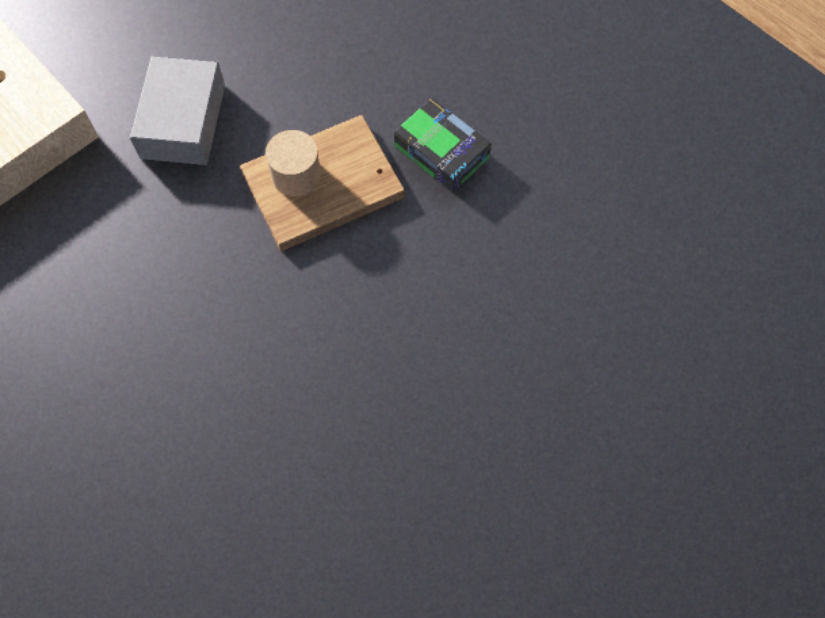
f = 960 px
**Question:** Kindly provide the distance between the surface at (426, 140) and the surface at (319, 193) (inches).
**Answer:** 3

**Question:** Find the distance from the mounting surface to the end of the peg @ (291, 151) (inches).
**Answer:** 1

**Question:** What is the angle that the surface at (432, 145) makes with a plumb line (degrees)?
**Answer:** 90

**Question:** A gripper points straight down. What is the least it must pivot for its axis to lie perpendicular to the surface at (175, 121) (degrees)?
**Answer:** 0

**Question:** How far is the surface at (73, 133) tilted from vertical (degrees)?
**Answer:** 0

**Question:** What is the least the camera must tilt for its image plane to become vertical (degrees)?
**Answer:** 67

